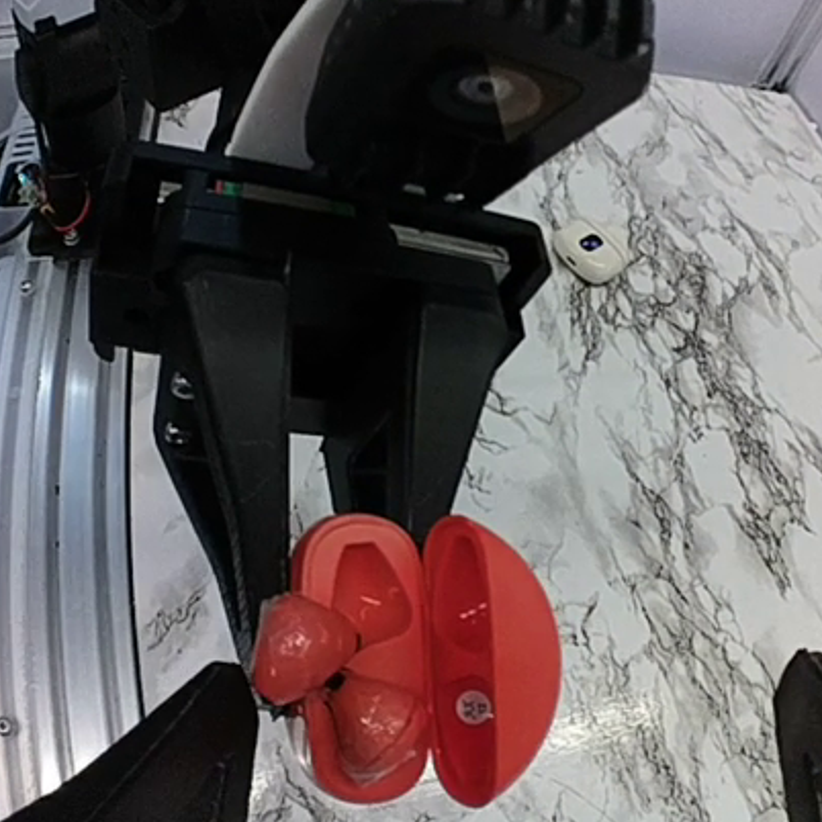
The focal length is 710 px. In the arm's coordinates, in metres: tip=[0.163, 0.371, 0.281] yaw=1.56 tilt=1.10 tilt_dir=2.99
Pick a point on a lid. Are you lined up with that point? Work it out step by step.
Lid: at (495, 645)
Spot straight below the gripper: (515, 708)
Offset right in the image ≈ -0.003 m
Offset up in the image ≈ 0.009 m
Image right, in the arm's axes = (cos(yaw), sin(yaw)) = (cos(1.56), sin(1.56)) = (0.011, 1.000)
Image up, in the arm's axes = (-sin(yaw), cos(yaw)) = (-1.000, 0.011)
Move = offset right * image right + offset up * image up = -0.003 * (0.011, 1.000) + 0.009 * (-1.000, 0.011) = (-0.009, -0.003) m
Target = tip + move = (0.163, 0.371) + (-0.009, -0.003) = (0.154, 0.368) m
Distance to move = sqrt((-0.009)^2 + (-0.003)^2) = 0.009 m
Lined up (within 0.02 m)? 0.009 < 0.02, so yes
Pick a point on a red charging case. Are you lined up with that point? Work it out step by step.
Red charging case: at (454, 624)
Spot straight below the gripper: (515, 708)
Offset right in the image ≈ -0.008 m
Offset up in the image ≈ 0.014 m
Image right, in the arm's axes = (cos(yaw), sin(yaw)) = (cos(1.56), sin(1.56)) = (0.011, 1.000)
Image up, in the arm's axes = (-sin(yaw), cos(yaw)) = (-1.000, 0.011)
Move = offset right * image right + offset up * image up = -0.008 * (0.011, 1.000) + 0.014 * (-1.000, 0.011) = (-0.014, -0.008) m
Target = tip + move = (0.163, 0.371) + (-0.014, -0.008) = (0.149, 0.363) m
Distance to move = sqrt((-0.014)^2 + (-0.008)^2) = 0.016 m
Lined up (within 0.02 m)? 0.016 < 0.02, so yes
